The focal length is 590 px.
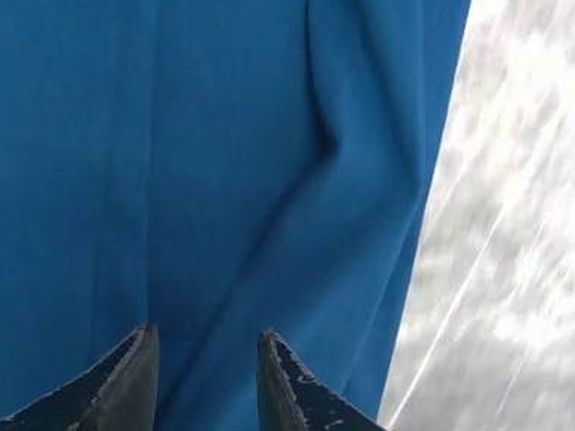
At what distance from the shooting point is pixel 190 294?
0.218 m

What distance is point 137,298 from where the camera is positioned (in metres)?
0.204

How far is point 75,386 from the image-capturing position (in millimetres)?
97

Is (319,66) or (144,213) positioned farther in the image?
(319,66)

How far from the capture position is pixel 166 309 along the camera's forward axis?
8.46 inches

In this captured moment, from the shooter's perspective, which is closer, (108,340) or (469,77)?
(108,340)

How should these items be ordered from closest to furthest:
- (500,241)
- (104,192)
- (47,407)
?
(47,407)
(104,192)
(500,241)

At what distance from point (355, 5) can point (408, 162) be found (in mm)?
68

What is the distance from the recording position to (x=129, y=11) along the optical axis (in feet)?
0.628

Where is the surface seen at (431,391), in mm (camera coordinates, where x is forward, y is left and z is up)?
(307, -75, -92)

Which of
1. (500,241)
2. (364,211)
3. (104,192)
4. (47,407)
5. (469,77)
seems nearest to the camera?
(47,407)

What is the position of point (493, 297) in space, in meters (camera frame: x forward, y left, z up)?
(0.321, -0.109, -0.044)

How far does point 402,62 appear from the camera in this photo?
0.824 feet

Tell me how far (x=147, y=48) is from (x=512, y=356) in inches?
10.34

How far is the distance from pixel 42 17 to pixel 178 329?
11.7 centimetres

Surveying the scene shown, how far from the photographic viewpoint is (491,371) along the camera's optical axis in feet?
1.087

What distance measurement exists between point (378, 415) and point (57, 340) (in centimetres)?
16.8

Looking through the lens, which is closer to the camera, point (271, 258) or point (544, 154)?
point (271, 258)

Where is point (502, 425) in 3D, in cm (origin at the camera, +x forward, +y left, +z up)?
(34.5, -12.6, -12.4)

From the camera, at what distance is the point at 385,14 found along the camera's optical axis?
0.243 meters

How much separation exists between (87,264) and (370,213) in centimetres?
12.4

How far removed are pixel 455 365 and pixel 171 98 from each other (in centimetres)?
20.8

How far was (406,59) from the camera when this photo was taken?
0.253m
